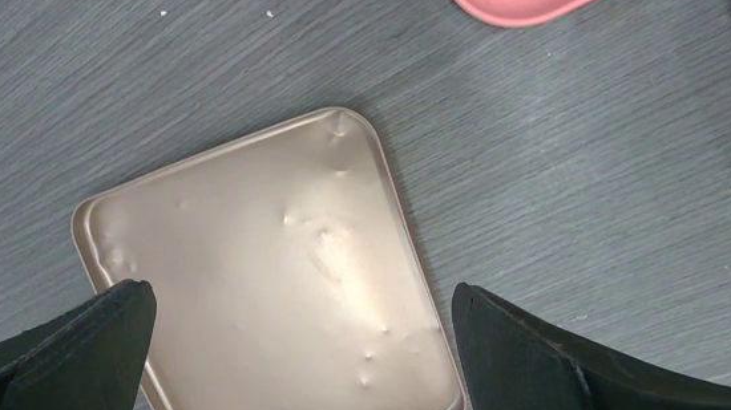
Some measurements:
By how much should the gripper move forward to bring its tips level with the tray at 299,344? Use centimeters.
5.7

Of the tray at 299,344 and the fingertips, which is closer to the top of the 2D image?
the fingertips

